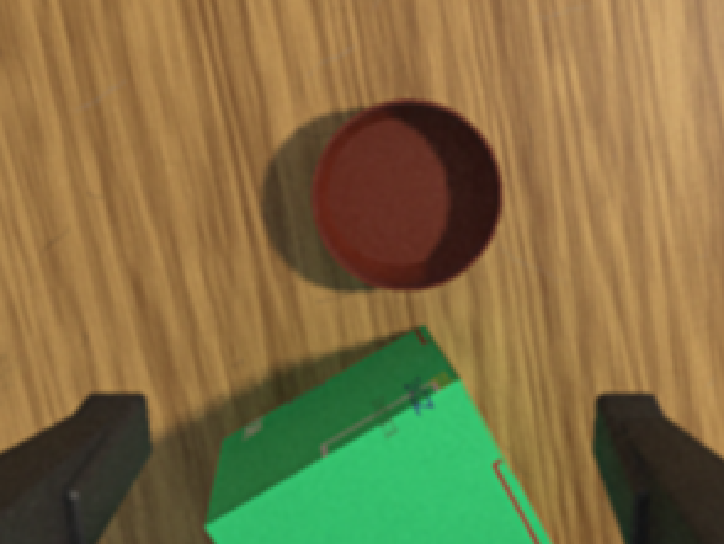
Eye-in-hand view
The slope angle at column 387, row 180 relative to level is 0°.
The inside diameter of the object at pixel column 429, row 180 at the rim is 0.063 meters.
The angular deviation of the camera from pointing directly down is 12°.
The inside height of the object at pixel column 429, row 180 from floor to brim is 0.018 meters.
